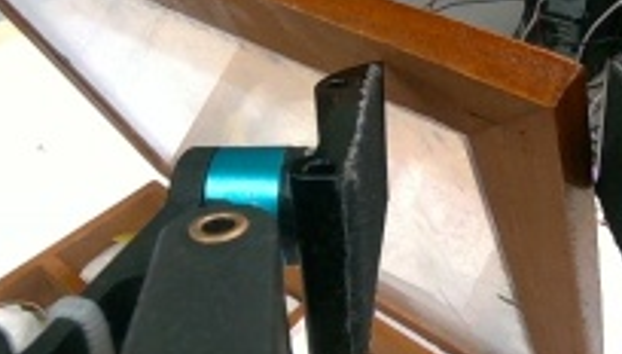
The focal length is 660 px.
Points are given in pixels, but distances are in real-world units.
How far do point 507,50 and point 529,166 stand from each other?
2.1cm

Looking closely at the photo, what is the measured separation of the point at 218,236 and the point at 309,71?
0.279 feet

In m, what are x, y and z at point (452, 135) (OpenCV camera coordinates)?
(0.027, -0.008, 0.124)

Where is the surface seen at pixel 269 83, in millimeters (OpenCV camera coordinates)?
(-10, -25, 182)

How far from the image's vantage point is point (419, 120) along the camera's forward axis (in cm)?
13.0

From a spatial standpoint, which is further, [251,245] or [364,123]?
[364,123]

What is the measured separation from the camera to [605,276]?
337 millimetres

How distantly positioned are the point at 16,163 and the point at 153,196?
179 millimetres

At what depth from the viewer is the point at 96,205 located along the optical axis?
0.450 metres

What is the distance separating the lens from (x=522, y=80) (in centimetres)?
9.9

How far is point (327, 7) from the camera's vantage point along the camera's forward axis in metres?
0.127

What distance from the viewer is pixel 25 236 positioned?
440mm

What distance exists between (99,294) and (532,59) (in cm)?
7.0

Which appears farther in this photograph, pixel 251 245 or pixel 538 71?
pixel 538 71

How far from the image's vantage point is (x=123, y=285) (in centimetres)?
8.2

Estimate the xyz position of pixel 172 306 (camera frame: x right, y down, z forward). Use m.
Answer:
(-0.013, 0.012, 0.067)

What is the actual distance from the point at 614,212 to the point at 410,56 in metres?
0.044

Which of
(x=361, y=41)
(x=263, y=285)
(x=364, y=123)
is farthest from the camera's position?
(x=361, y=41)

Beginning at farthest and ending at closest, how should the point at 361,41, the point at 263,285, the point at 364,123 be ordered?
1. the point at 361,41
2. the point at 364,123
3. the point at 263,285

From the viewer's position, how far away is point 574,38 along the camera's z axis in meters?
1.487

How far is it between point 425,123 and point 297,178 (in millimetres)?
54

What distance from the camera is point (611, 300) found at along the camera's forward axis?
0.324m
